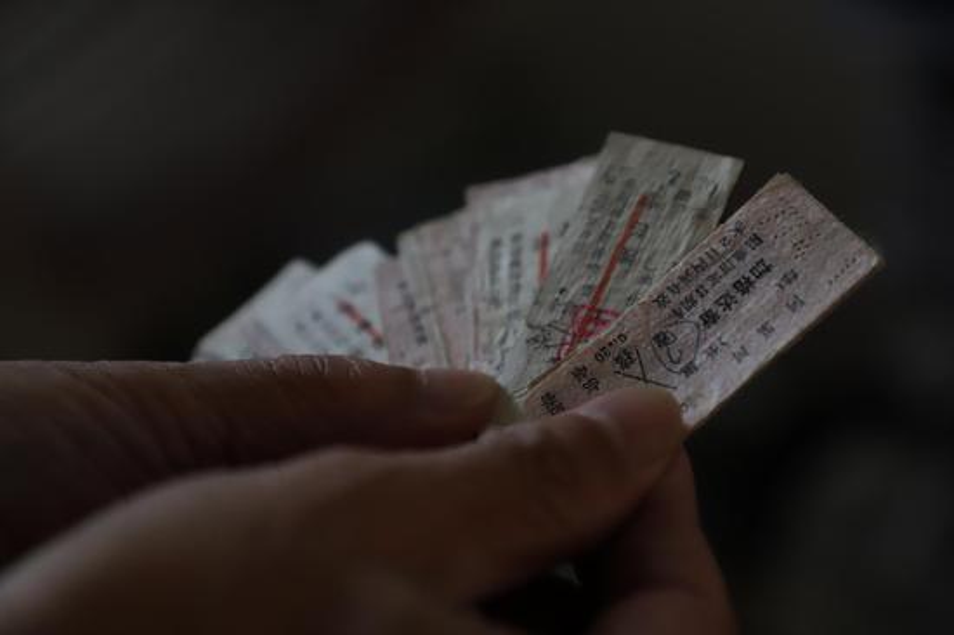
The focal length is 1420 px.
direct distance the surface at (210, 495)–the stack of tickets at (576, 285) (centimeters): 9
distance camera to the paper ticket at (722, 307) (centimeters): 24
viewer distance to the stack of tickets (centimeters): 26
spatial distance the paper ticket at (722, 307) to the surface at (155, 372) (centimeters): 10
